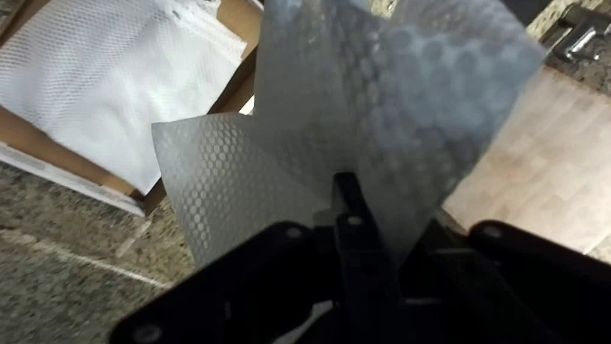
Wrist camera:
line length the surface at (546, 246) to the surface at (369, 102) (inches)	2.4
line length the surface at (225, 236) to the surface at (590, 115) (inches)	59.2
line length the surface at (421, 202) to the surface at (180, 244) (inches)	32.2
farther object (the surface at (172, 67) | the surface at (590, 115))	surface at (590, 115)
